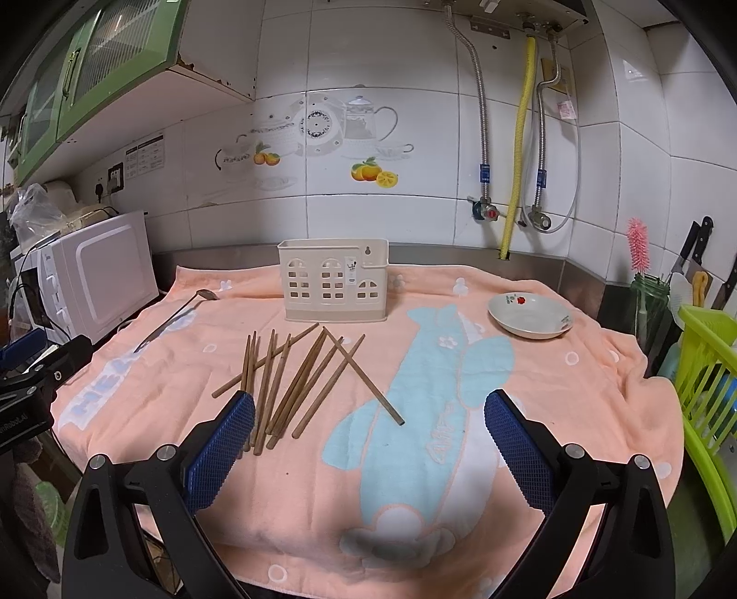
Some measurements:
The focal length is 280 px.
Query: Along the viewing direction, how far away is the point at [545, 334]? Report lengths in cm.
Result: 44.0 centimeters
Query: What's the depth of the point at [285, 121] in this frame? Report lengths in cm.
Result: 50.5 centimeters
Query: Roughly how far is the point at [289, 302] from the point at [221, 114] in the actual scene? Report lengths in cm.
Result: 49.9 centimeters
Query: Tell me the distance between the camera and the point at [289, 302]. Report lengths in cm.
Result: 51.7 centimeters
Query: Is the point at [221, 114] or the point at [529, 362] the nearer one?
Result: The point at [529, 362]
